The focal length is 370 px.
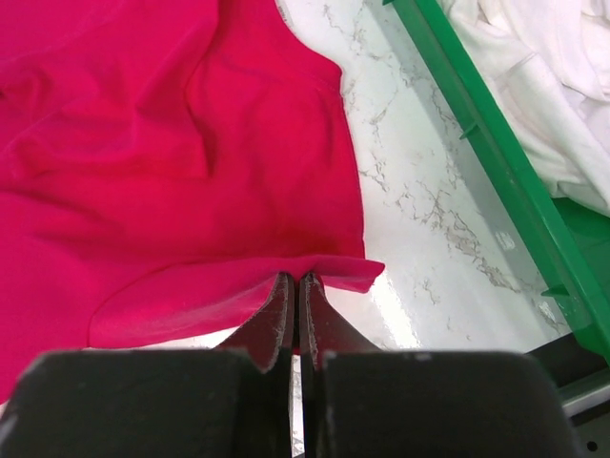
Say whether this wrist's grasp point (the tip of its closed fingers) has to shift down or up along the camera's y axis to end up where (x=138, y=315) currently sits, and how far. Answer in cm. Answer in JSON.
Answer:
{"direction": "down", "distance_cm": 4.0}

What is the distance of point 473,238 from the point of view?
275 millimetres

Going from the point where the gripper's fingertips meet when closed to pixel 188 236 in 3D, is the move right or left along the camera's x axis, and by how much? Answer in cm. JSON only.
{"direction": "left", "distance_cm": 8.7}

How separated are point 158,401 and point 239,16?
13.21 inches

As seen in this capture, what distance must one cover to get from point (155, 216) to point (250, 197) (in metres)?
0.08

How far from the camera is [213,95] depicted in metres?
0.30

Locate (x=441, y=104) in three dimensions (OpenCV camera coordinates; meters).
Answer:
(0.108, -0.098, 0.288)

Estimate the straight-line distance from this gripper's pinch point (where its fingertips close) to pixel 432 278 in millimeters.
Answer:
159

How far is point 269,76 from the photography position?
0.979 ft

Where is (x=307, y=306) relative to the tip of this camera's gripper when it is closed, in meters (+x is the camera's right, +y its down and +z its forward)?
(0.003, 0.001, -0.043)

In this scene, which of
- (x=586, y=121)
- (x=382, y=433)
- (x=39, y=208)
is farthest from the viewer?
(x=39, y=208)

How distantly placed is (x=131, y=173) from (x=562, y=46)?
32.6cm

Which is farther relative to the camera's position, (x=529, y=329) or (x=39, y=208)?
(x=39, y=208)

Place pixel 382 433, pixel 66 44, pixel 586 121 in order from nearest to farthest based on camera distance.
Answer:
pixel 382 433
pixel 586 121
pixel 66 44

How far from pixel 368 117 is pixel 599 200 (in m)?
0.16

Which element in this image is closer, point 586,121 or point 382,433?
point 382,433

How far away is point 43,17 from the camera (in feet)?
1.05

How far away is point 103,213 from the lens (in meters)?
0.29

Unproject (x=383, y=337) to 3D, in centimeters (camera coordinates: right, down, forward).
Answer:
(5.9, 7.9, 27.2)

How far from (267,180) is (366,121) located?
3.56 inches

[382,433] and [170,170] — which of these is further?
[170,170]

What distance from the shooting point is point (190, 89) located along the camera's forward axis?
0.30 meters

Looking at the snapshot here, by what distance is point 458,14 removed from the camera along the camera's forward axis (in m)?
0.25

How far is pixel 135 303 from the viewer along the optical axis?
0.27 meters

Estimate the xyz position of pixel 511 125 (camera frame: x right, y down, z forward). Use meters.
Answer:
(0.137, -0.069, 0.243)

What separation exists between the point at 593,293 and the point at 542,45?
16.7 centimetres

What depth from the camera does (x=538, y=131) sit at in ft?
0.78
